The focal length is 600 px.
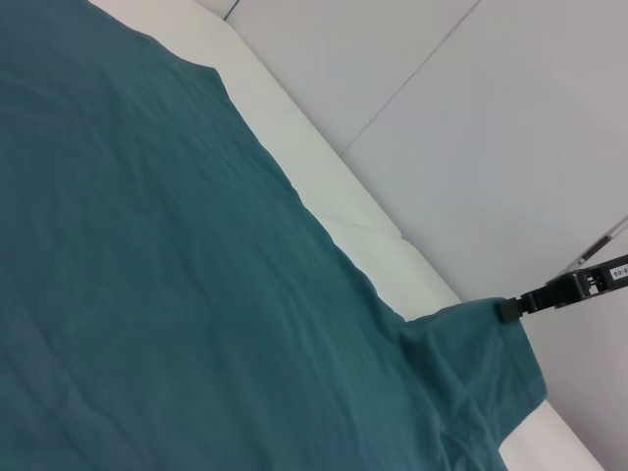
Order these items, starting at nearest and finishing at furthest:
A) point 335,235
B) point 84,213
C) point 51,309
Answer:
1. point 51,309
2. point 84,213
3. point 335,235

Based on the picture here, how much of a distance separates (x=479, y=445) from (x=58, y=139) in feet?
1.266

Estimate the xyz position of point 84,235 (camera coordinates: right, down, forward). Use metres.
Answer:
(-0.126, -0.002, 0.340)

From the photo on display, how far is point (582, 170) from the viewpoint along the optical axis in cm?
77.0

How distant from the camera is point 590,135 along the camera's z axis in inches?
30.15

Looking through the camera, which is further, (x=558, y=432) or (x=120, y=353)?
(x=558, y=432)

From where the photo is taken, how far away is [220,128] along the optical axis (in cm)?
63.6

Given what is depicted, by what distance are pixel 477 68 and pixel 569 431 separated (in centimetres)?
49.4

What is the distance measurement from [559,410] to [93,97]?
656 mm

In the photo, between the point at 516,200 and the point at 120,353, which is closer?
the point at 120,353

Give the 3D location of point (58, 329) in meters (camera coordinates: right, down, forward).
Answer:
(-0.113, 0.041, 0.275)

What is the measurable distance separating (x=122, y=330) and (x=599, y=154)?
0.665 meters

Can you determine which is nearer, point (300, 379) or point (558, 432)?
point (300, 379)

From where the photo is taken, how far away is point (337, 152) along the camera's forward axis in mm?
957

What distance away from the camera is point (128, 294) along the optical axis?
1.078 feet

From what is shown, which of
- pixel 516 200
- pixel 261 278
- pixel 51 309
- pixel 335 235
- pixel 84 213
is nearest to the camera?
pixel 51 309

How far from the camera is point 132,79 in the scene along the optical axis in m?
0.560

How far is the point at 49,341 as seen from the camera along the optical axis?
266 mm

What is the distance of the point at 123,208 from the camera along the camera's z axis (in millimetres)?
389

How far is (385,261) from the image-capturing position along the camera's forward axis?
2.369 ft

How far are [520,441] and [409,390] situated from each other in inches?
7.48

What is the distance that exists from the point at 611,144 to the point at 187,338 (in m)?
0.634

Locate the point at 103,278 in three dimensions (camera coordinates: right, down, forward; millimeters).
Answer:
(-110, 21, 324)
